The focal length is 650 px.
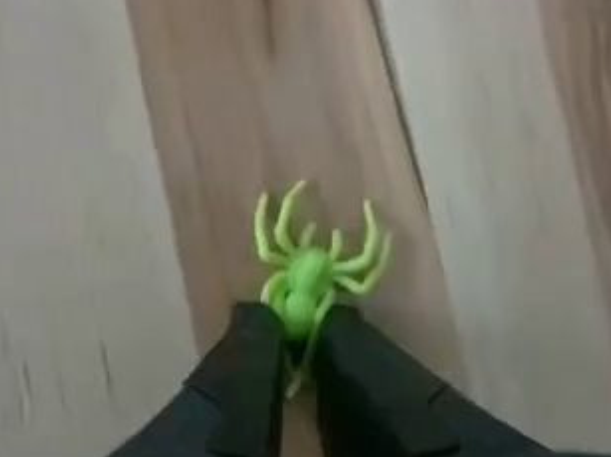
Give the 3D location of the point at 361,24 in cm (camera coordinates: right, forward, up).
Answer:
(0.9, 10.7, 3.3)

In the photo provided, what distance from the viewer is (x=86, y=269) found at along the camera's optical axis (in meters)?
0.099

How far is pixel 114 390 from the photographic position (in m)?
0.099

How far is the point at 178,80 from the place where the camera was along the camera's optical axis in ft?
0.335

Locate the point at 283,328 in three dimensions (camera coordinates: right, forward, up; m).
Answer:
(-0.003, 0.094, -0.015)

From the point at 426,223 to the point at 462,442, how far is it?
48 millimetres

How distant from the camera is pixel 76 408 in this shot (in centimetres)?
9.8

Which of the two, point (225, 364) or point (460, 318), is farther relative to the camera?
point (460, 318)

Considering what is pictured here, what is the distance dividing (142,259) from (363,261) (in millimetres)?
35

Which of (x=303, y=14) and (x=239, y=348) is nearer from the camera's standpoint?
(x=239, y=348)

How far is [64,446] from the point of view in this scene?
97mm

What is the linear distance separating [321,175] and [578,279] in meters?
0.045

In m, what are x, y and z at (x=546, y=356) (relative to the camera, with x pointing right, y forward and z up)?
(0.039, 0.109, -0.021)

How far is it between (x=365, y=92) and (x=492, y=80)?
2.1 cm

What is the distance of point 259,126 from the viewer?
0.104 m

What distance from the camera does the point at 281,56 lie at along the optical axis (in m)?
0.105

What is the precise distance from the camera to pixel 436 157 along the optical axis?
0.107m

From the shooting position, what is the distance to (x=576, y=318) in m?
0.110
